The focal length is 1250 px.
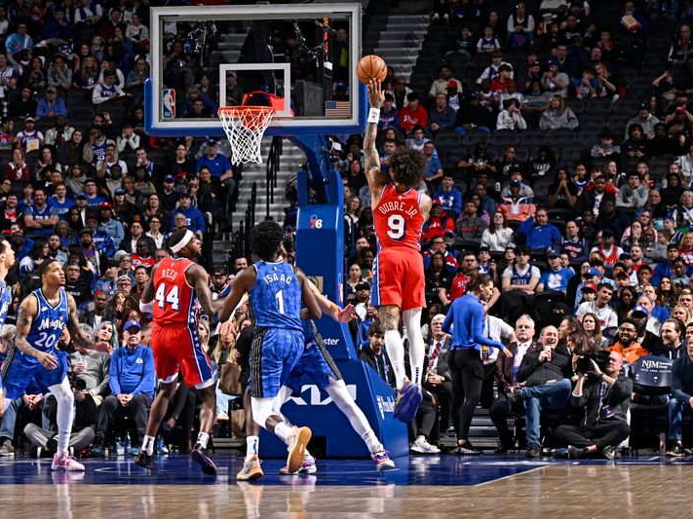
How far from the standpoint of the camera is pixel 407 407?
1044 cm

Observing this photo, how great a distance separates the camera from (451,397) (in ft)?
50.1

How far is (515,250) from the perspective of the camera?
58.4ft

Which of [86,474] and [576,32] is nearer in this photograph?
[86,474]

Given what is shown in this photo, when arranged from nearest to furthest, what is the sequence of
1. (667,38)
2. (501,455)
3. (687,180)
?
(501,455) → (687,180) → (667,38)

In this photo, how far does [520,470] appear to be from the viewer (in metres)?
11.4

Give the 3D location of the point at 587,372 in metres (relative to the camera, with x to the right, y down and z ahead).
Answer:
(2.67, 1.26, 13.90)

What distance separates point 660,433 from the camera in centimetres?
1431

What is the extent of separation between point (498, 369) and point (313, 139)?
14.4 feet

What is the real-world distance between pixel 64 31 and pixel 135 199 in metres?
6.54

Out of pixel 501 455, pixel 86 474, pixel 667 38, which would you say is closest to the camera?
pixel 86 474

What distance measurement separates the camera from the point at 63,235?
1924cm

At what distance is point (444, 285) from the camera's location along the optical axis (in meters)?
17.5

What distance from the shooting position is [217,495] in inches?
356

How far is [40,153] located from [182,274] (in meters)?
11.3

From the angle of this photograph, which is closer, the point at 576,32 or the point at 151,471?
the point at 151,471

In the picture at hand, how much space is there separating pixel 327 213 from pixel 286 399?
6.57ft

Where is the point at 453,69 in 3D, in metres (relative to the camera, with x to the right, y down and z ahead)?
(2.01, -3.57, 23.45)

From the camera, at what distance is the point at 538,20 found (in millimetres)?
23705

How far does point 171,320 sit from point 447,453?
460cm

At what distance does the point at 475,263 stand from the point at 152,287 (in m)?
6.85

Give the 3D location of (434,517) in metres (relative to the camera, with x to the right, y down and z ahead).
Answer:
(0.52, 1.53, 7.41)

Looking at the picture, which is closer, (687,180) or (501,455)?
(501,455)
